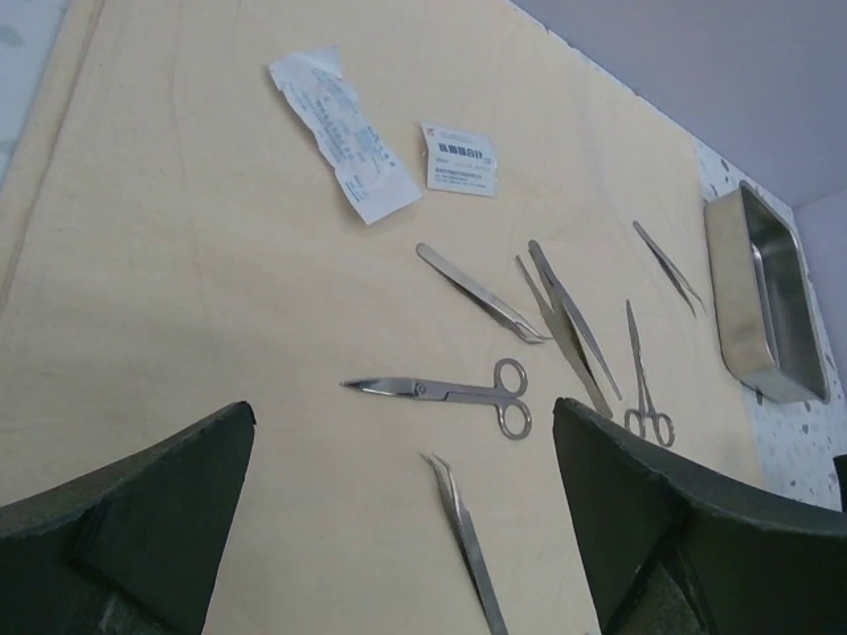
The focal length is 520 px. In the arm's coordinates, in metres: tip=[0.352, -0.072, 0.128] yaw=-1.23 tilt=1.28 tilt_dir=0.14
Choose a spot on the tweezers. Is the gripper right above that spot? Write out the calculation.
Tweezers: at (483, 298)
Spot straight below the gripper: (272, 451)
Error right in the picture ≈ 0.127 m
Error up in the picture ≈ 0.107 m
Picture right, in the arm's axes = (cos(yaw), sin(yaw)) = (cos(-1.23), sin(-1.23)) = (0.334, -0.942)
Picture up, in the arm's axes = (-sin(yaw), cos(yaw)) = (0.942, 0.334)
Move = error right * picture right + error up * picture up = 0.127 * (0.334, -0.942) + 0.107 * (0.942, 0.334) = (0.143, -0.084) m
New position = tip + move = (0.352, -0.072) + (0.143, -0.084) = (0.495, -0.156) m
Length of the move = sqrt(0.143^2 + (-0.084)^2) = 0.166 m
Lined up (within 0.02 m)? 0.166 >= 0.02, so no
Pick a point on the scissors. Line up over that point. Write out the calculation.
Scissors: at (500, 397)
Spot straight below the gripper: (272, 451)
Error right in the picture ≈ 0.143 m
Error up in the picture ≈ 0.045 m
Picture right, in the arm's axes = (cos(yaw), sin(yaw)) = (cos(-1.23), sin(-1.23)) = (0.334, -0.942)
Picture up, in the arm's axes = (-sin(yaw), cos(yaw)) = (0.942, 0.334)
Move = error right * picture right + error up * picture up = 0.143 * (0.334, -0.942) + 0.045 * (0.942, 0.334) = (0.090, -0.120) m
New position = tip + move = (0.352, -0.072) + (0.090, -0.120) = (0.442, -0.192) m
Length of the move = sqrt(0.090^2 + (-0.120)^2) = 0.150 m
Already lined up (within 0.02 m)? 0.150 >= 0.02, so no
